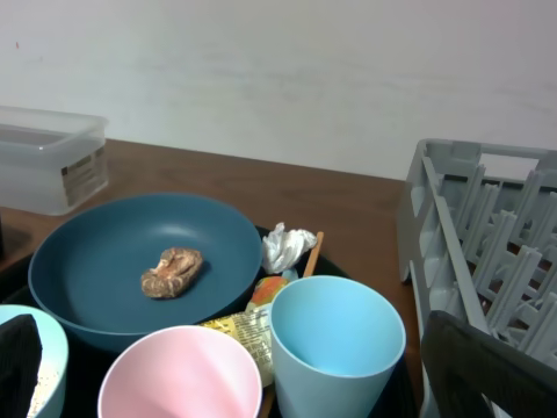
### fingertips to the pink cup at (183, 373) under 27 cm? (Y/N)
Y

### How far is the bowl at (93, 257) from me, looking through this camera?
38.2 cm

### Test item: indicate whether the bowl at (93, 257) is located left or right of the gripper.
Left

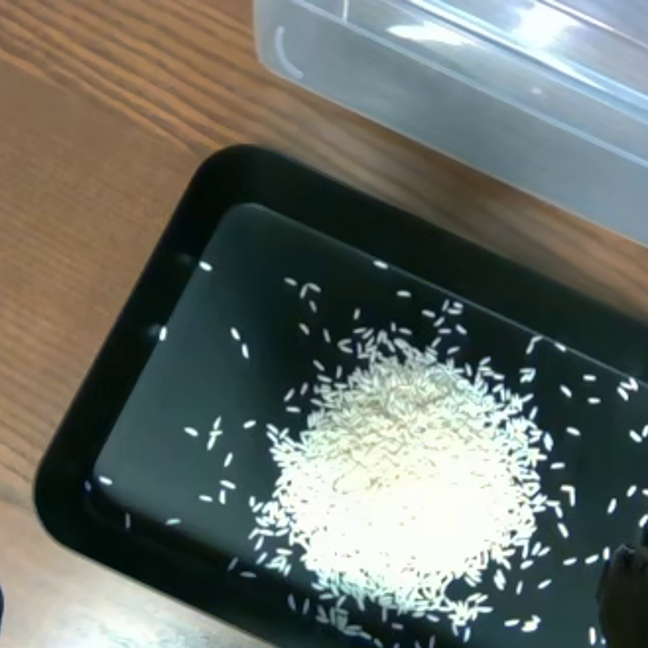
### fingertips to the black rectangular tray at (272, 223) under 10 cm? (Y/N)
N

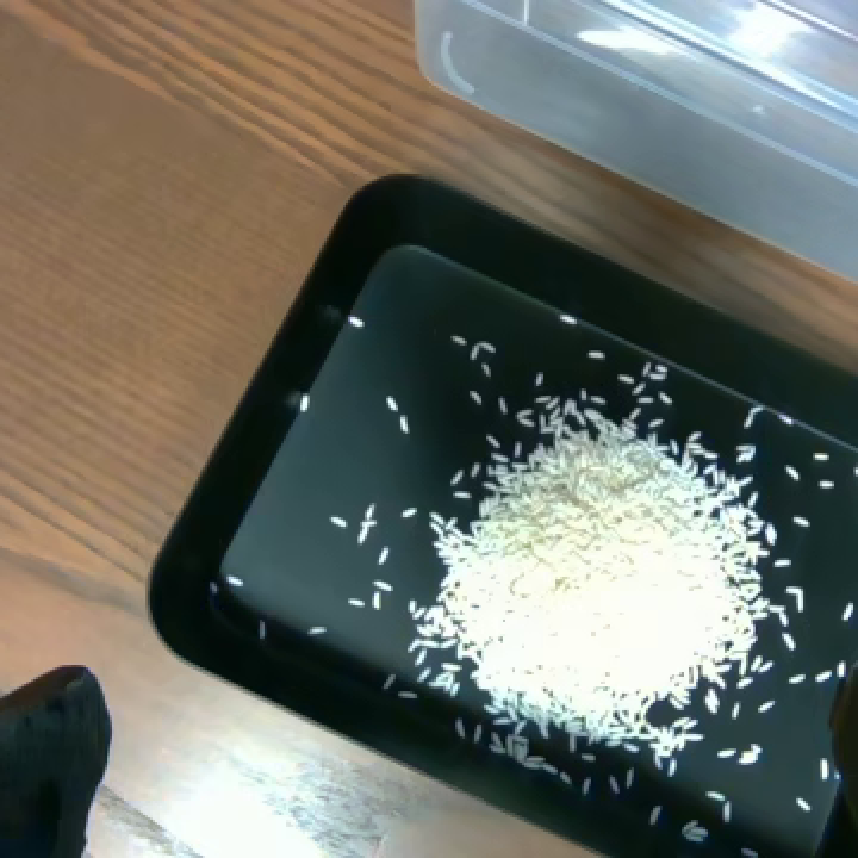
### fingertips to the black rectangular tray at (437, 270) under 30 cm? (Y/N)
Y

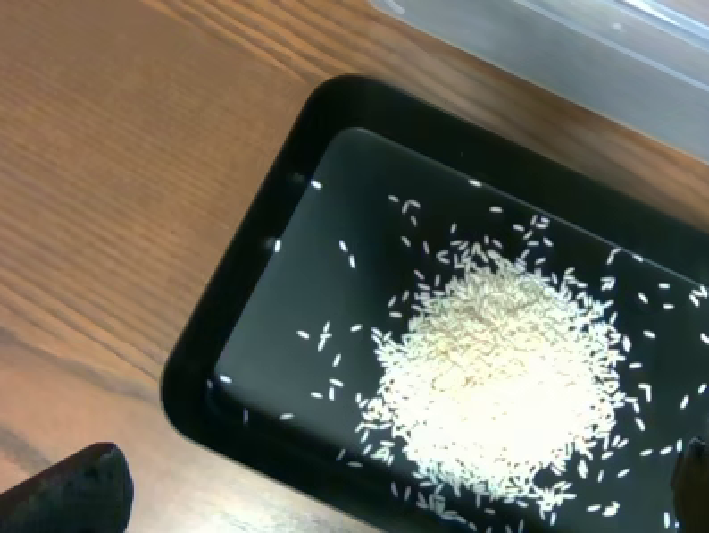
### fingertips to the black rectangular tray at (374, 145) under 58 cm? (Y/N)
Y

